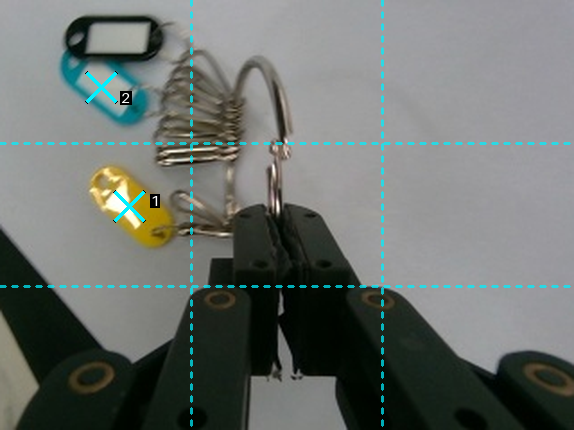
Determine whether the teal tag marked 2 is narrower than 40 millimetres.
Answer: Yep
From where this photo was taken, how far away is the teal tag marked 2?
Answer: Approximately 181 millimetres
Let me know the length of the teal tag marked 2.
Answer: Approximately 47 millimetres
